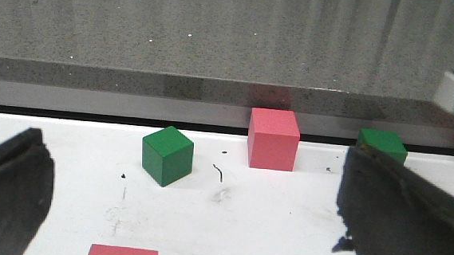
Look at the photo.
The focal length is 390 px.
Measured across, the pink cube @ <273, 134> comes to 6.6 centimeters.
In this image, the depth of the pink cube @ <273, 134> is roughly 50.6 centimeters.
